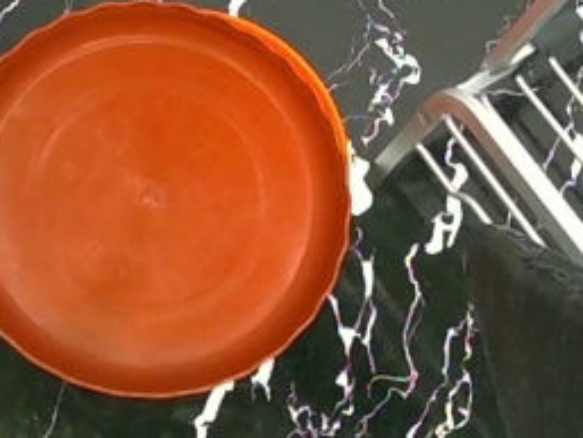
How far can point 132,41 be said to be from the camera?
403 mm

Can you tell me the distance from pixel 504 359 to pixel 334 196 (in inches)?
10.78

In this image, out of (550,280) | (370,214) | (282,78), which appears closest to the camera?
(550,280)

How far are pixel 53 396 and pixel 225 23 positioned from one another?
0.184 meters

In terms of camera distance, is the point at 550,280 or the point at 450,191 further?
the point at 450,191

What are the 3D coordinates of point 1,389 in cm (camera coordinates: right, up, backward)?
(-12.6, -7.4, -38.3)

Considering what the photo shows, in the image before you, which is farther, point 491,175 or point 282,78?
point 491,175

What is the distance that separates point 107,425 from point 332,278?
0.383 feet

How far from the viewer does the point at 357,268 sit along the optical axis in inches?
17.14

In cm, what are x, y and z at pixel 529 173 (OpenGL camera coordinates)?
(9.4, 1.9, -35.7)

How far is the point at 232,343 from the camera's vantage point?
15.44 inches

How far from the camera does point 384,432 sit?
41.4cm

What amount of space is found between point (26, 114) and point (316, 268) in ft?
0.485

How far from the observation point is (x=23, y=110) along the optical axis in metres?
0.388

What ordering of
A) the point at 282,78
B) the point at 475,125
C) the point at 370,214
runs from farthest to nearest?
1. the point at 370,214
2. the point at 282,78
3. the point at 475,125

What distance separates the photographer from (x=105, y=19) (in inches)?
15.51

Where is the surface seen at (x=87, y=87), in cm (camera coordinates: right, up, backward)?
(-9.4, 6.1, -39.8)

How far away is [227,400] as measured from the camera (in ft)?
1.323

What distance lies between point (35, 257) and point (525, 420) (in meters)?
0.292

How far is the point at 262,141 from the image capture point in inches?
16.23

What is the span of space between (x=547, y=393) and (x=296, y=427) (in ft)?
0.972

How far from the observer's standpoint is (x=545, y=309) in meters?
0.120

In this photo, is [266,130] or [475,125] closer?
[475,125]
